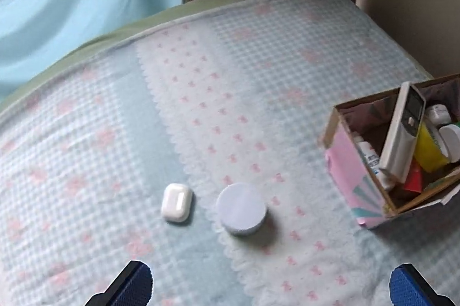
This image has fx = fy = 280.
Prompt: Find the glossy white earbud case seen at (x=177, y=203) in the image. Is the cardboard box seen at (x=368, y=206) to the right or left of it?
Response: Right.

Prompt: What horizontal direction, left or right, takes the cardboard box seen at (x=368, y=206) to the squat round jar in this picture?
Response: Left.

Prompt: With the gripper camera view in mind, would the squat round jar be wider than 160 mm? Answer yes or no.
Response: No.

